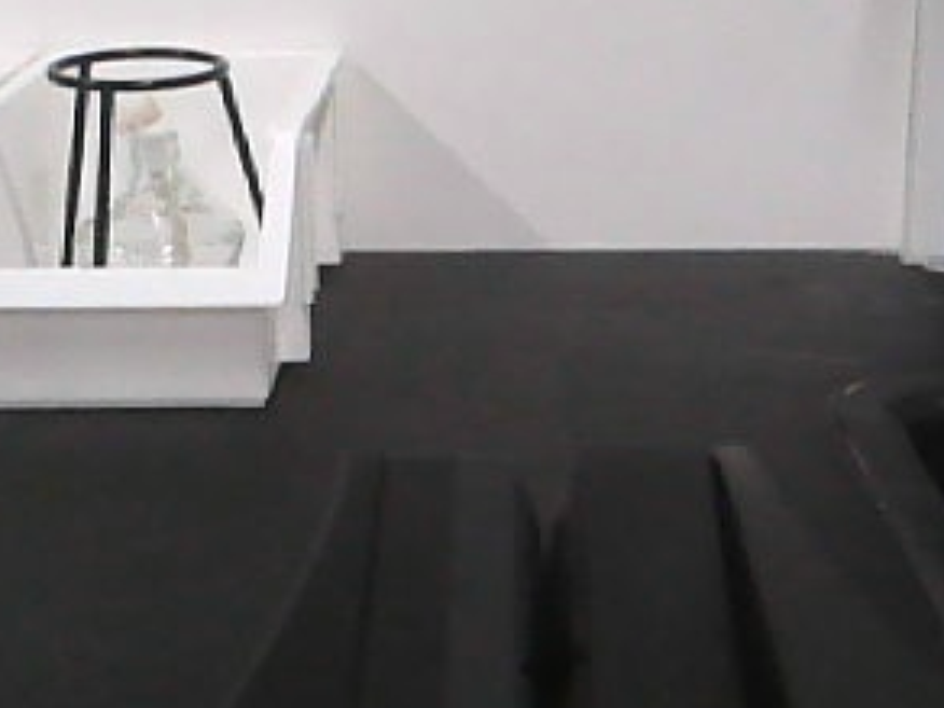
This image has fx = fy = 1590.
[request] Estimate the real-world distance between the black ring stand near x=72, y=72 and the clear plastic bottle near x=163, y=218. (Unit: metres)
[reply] About 0.089 metres.
